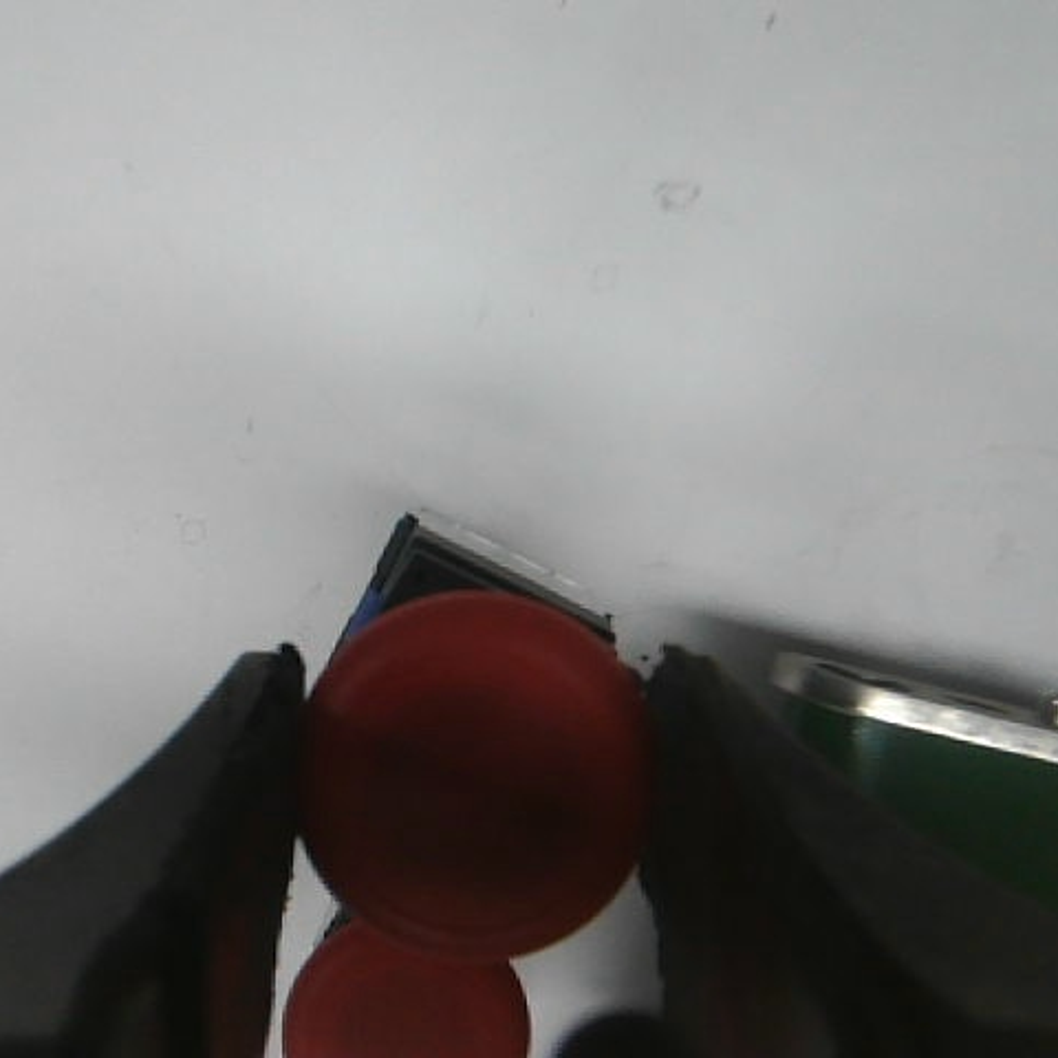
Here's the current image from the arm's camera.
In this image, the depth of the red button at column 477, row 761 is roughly 4.5 in.
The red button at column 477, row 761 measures 1.5 in across.
